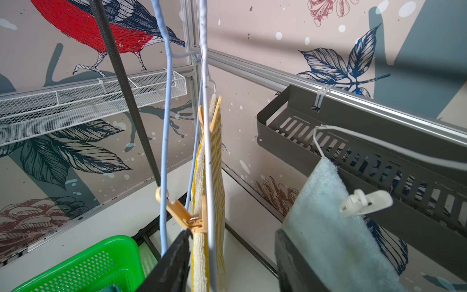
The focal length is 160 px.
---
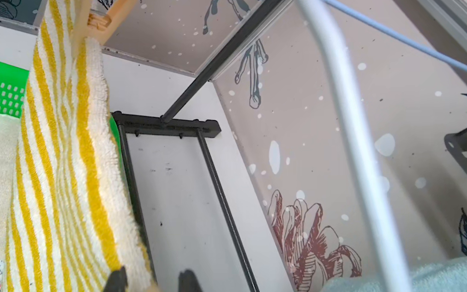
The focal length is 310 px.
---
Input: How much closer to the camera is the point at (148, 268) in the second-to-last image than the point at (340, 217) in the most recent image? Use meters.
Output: 0.204 meters
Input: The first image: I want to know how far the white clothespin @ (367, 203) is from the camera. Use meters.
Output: 0.147 meters
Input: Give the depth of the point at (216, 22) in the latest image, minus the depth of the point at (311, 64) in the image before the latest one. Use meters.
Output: 0.372 meters
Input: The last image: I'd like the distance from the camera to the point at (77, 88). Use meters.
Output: 0.151 meters
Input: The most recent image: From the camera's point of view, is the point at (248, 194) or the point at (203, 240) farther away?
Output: The point at (248, 194)
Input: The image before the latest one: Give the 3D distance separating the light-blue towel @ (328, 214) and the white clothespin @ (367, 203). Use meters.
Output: 0.067 meters
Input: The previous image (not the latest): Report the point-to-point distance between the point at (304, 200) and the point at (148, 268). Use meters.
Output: 0.454 meters
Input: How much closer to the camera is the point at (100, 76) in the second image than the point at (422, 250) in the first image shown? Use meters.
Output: 0.037 meters
